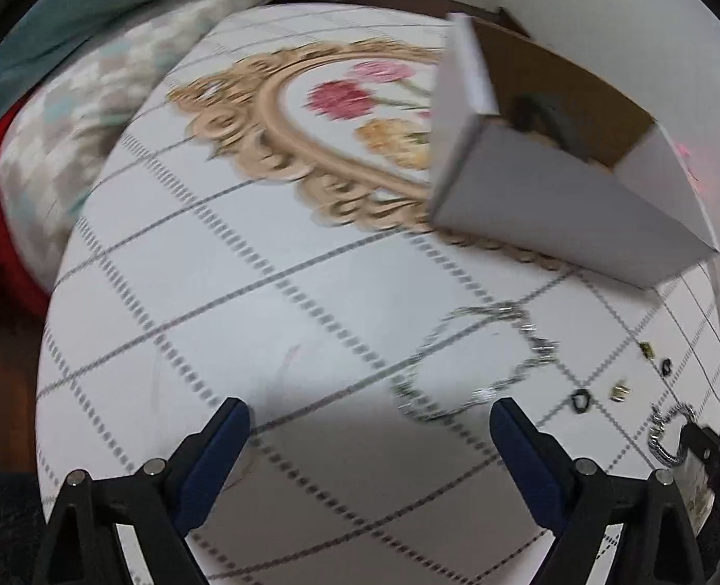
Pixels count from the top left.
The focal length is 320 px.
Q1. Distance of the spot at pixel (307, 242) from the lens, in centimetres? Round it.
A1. about 14cm

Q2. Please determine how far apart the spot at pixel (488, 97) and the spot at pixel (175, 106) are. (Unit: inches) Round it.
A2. about 8in

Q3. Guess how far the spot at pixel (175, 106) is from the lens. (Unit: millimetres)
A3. about 173mm

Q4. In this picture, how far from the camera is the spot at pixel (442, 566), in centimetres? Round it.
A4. about 10cm

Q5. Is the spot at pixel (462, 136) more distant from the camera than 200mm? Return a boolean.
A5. false

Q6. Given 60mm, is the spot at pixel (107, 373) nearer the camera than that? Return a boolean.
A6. false

